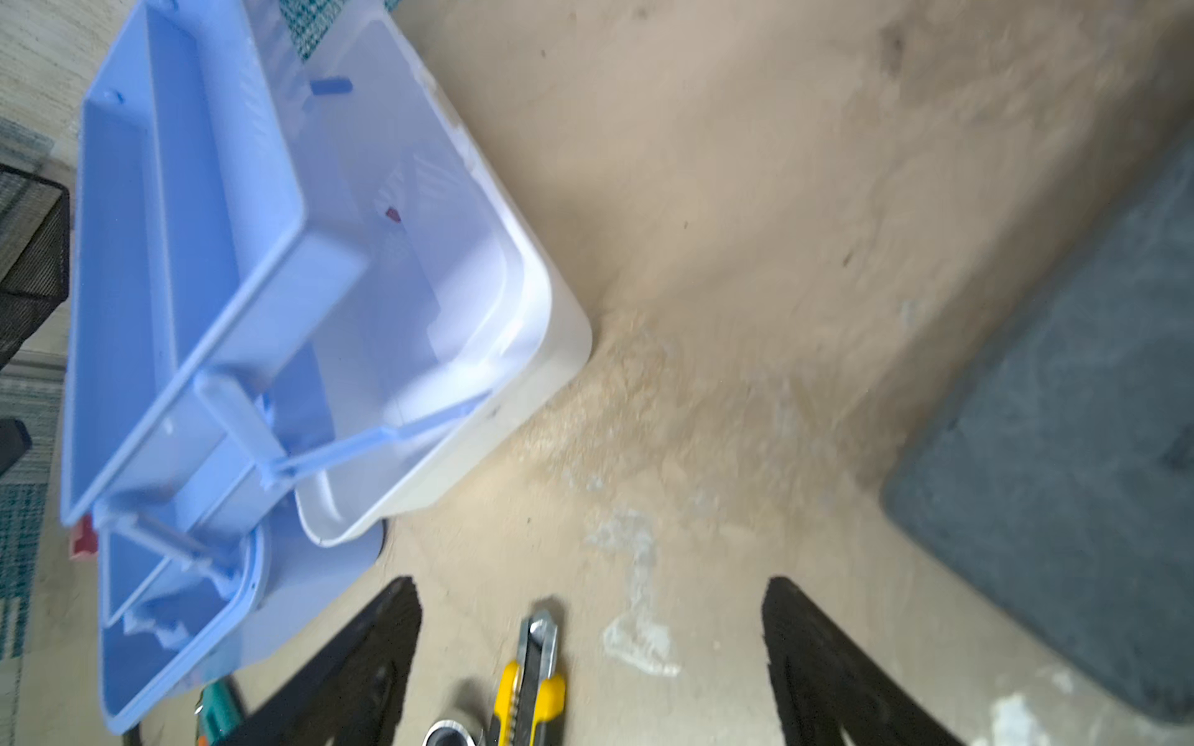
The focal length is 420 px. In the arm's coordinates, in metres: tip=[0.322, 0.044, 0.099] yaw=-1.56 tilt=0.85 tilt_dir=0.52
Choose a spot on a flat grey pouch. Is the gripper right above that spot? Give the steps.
Flat grey pouch: pixel (1065, 452)
Going straight down, the gripper lands at: (690, 553)
Offset right in the picture ~ 0.102 m
Offset up in the picture ~ 0.032 m
Picture right, in the arm's axes = (cos(yaw), sin(yaw)) = (cos(-1.56), sin(-1.56)) = (0.011, -1.000)
Picture up, in the arm's axes = (-sin(yaw), cos(yaw)) = (1.000, 0.011)
Move = offset right * picture right + offset up * picture up = 0.102 * (0.011, -1.000) + 0.032 * (1.000, 0.011) = (0.033, -0.102) m
New position = tip + move = (0.322, 0.044) + (0.033, -0.102) = (0.355, -0.058) m
Length of the move = sqrt(0.033**2 + (-0.102)**2) = 0.107 m
Lined up (within 0.02 m)? 0.107 >= 0.02, so no
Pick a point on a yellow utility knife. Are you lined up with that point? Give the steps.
Yellow utility knife: pixel (533, 672)
Going straight down, the gripper lands at: (690, 553)
Offset right in the picture ~ -0.069 m
Offset up in the picture ~ -0.048 m
Picture right, in the arm's axes = (cos(yaw), sin(yaw)) = (cos(-1.56), sin(-1.56)) = (0.011, -1.000)
Picture up, in the arm's axes = (-sin(yaw), cos(yaw)) = (1.000, 0.011)
Move = offset right * picture right + offset up * picture up = -0.069 * (0.011, -1.000) + (-0.048) * (1.000, 0.011) = (-0.049, 0.068) m
New position = tip + move = (0.322, 0.044) + (-0.049, 0.068) = (0.273, 0.112) m
Length of the move = sqrt((-0.049)**2 + 0.068**2) = 0.084 m
Lined up (within 0.02 m)? 0.084 >= 0.02, so no
